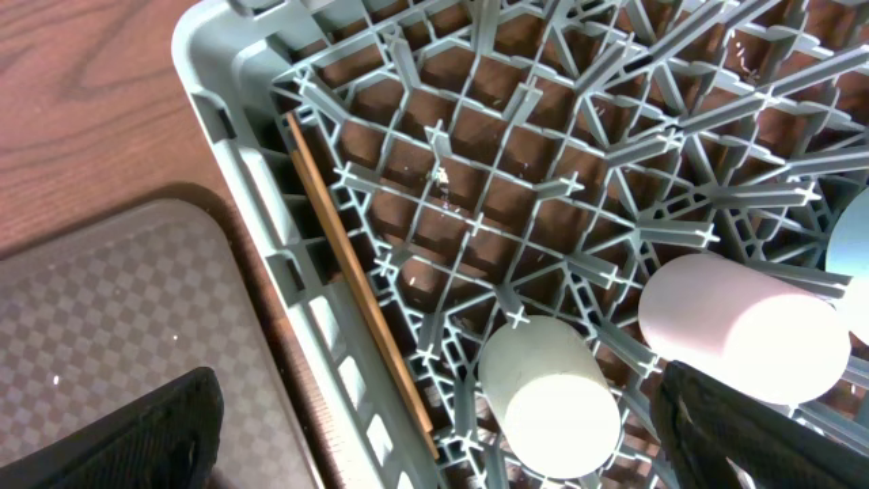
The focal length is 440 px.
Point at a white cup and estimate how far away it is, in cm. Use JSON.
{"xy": [541, 378], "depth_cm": 22.1}
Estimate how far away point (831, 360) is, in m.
0.21
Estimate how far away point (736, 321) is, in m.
0.21
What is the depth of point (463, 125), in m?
0.32
